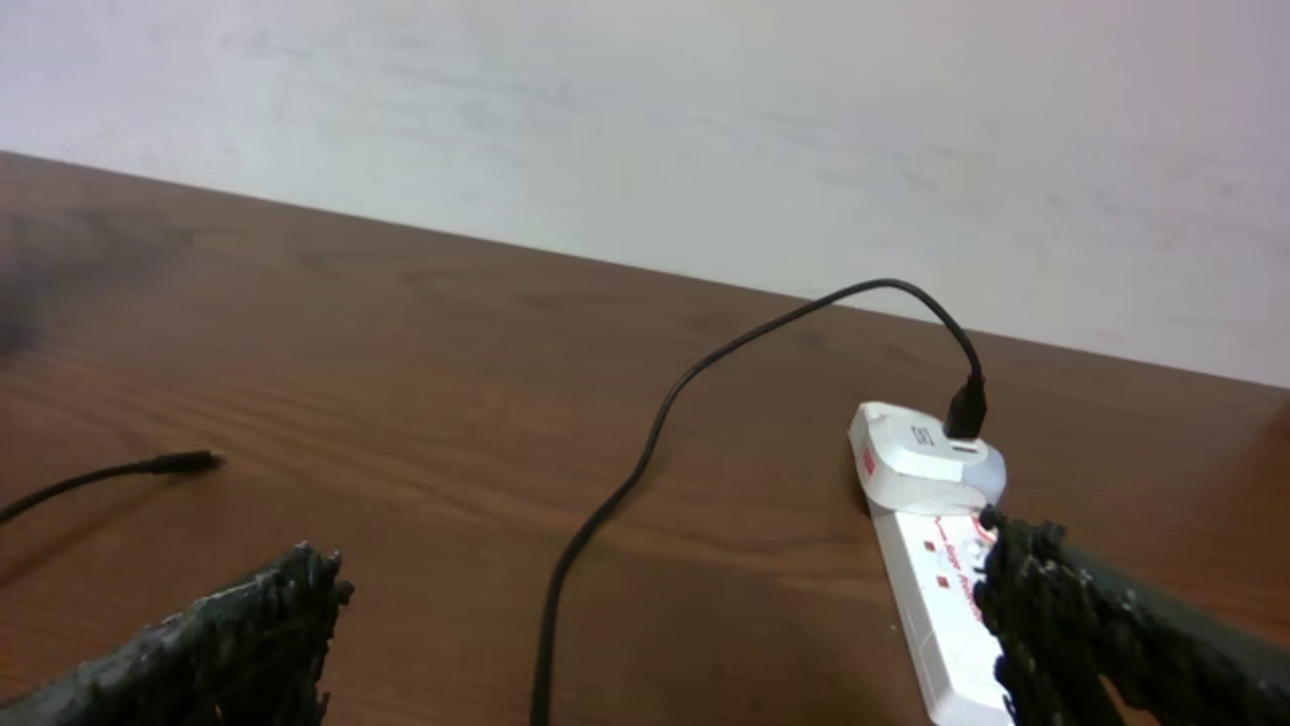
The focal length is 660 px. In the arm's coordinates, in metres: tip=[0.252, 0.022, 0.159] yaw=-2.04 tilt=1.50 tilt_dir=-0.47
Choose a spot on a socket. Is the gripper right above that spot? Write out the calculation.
Socket: pixel (938, 555)
Where the gripper would land: below the image
Gap right in the image ≈ 0.156 m
Gap up in the image ≈ 0.155 m
Image right, in the arm's axes = (cos(yaw), sin(yaw)) = (cos(-2.04), sin(-2.04)) = (-0.452, -0.892)
Image up, in the arm's axes = (-sin(yaw), cos(yaw)) = (0.892, -0.452)
Move = gap right × image right + gap up × image up = 0.156 × (-0.452, -0.892) + 0.155 × (0.892, -0.452) = (0.068, -0.209) m
Goal = tip + move = (0.252, 0.022) + (0.068, -0.209) = (0.320, -0.187) m
Length of the move = √(0.068² + (-0.209)²) = 0.220 m
Lined up (within 0.02 m)? 0.220 ≥ 0.02, so no
